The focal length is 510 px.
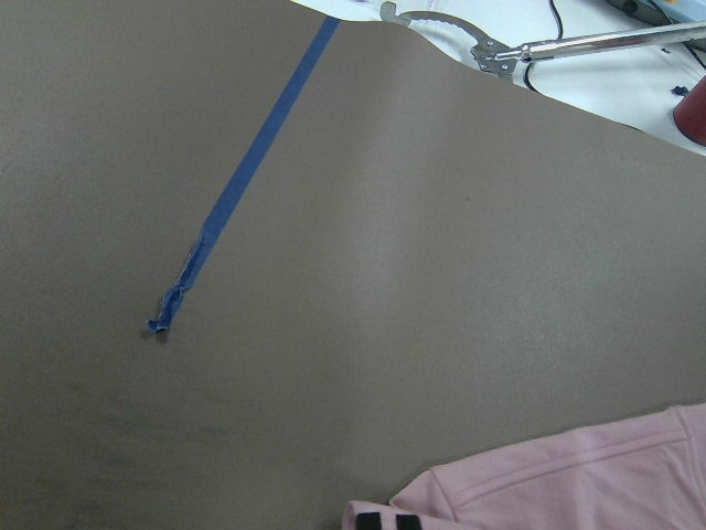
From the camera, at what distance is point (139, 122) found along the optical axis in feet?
0.928

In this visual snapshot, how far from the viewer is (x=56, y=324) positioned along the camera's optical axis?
0.220 metres

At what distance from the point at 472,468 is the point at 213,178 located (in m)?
0.192

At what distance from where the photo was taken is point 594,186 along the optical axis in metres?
0.327

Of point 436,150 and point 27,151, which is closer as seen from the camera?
point 27,151

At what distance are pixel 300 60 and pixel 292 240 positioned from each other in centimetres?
13.9

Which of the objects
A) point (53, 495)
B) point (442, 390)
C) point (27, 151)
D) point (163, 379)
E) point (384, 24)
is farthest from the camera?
point (384, 24)

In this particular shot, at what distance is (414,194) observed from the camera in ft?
0.966

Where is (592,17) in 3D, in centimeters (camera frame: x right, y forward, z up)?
(30.0, 64.0, 31.4)

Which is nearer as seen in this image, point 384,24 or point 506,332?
point 506,332

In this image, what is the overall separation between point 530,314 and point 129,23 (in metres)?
0.296

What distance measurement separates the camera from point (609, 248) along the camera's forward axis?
30.3 centimetres

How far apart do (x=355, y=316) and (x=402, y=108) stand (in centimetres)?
15.1

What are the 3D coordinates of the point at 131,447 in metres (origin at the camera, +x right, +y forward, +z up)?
(-0.087, 0.202, -0.071)

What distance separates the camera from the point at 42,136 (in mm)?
266

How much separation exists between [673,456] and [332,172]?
22.4 cm

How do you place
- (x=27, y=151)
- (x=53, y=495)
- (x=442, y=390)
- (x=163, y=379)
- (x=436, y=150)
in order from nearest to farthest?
(x=53, y=495) → (x=163, y=379) → (x=442, y=390) → (x=27, y=151) → (x=436, y=150)

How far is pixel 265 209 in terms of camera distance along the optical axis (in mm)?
270

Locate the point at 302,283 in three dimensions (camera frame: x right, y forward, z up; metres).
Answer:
(-0.025, 0.252, -0.007)

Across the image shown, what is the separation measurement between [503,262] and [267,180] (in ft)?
0.450

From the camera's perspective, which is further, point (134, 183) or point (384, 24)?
point (384, 24)

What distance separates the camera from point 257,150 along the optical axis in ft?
0.947

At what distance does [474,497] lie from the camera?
0.711 ft
